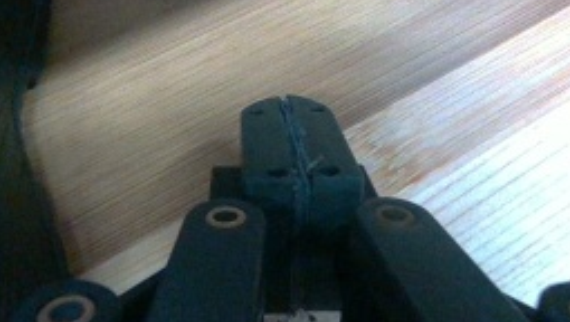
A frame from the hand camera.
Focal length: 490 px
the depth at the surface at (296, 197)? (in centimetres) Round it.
~8 cm
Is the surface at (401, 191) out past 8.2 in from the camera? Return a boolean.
False
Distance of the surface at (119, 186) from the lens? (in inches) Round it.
~5 in
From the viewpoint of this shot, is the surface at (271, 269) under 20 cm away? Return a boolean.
True
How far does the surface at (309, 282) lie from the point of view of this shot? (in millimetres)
~86 mm
